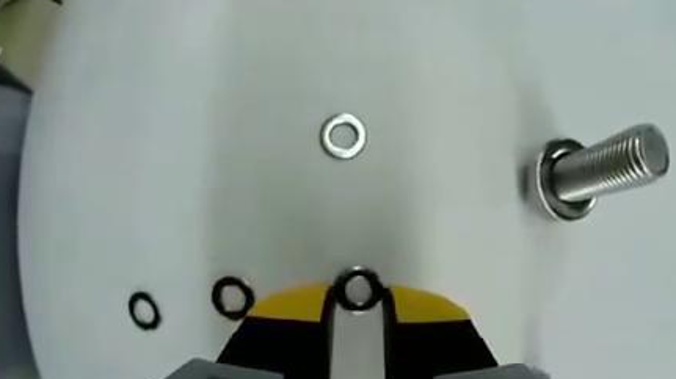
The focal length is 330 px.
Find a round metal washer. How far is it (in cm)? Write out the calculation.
Position in the image: (344, 121)
Opposite edges: (327, 120), (358, 151)
Size in pixels = sqrt((358 - 327)^2 + (151 - 120)^2) = 44 px
Actual size ≈ 1.8 cm
Distance from the camera = focal length * actual size / size in pixels = 330 * 1.8 / 44 = 13.5 cm
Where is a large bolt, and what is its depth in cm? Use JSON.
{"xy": [574, 173], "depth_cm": 9.9}
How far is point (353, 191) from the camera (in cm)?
12.9
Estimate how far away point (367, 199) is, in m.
0.13
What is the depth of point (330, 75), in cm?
14.2
